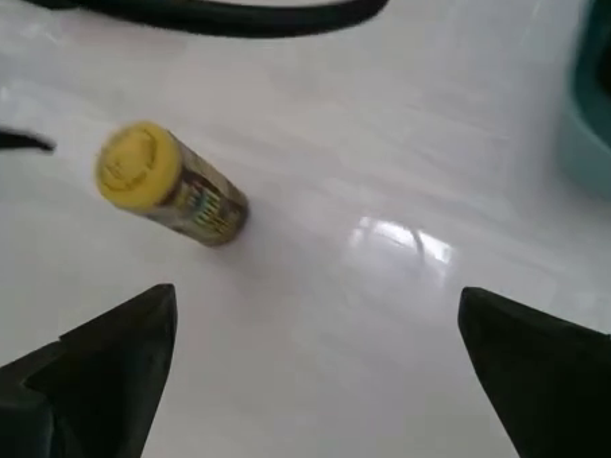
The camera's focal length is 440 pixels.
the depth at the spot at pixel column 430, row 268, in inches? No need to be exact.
11 inches
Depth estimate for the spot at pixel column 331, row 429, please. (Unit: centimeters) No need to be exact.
27 centimeters
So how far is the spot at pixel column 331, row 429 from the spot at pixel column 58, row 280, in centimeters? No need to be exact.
25 centimeters
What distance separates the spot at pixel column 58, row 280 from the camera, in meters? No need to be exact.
0.35 meters
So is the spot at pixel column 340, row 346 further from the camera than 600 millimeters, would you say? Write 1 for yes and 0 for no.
0
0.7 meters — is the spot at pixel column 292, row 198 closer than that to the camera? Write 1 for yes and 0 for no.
1
